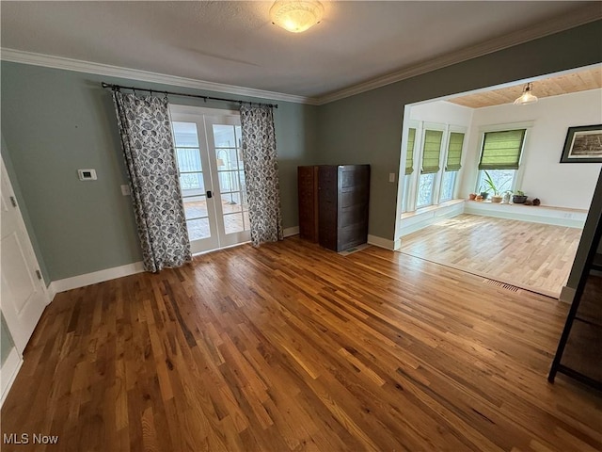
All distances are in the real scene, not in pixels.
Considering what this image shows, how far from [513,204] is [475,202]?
0.73 metres

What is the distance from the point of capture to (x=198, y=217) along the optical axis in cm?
368

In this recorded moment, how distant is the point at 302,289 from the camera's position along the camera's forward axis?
272cm

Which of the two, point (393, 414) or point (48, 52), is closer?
point (393, 414)

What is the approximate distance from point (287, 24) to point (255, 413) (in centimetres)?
252

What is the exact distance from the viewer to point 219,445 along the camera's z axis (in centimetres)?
123

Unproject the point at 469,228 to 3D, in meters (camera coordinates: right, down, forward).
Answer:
(3.50, 0.05, 4.92)

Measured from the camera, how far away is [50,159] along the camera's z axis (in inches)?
101

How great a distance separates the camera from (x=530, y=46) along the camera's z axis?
86.4 inches

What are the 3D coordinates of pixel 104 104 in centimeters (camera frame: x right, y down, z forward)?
(-227, -141, 275)

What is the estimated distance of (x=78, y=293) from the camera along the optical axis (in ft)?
9.07

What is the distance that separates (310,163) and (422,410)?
13.5ft

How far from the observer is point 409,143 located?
4.68 meters

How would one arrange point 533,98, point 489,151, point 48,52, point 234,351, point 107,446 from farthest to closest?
1. point 489,151
2. point 533,98
3. point 48,52
4. point 234,351
5. point 107,446

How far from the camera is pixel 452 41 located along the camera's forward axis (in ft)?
7.61

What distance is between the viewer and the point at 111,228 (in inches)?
118

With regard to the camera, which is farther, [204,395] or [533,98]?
[533,98]

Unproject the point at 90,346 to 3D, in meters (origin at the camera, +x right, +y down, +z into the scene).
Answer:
(-1.73, 0.99, 1.95)

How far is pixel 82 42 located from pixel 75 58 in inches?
19.2

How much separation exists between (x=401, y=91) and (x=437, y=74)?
1.57 ft

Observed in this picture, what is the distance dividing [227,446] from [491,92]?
6.05m

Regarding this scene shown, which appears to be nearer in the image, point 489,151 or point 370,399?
point 370,399

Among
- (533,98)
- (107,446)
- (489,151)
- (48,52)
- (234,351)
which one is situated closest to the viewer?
(107,446)
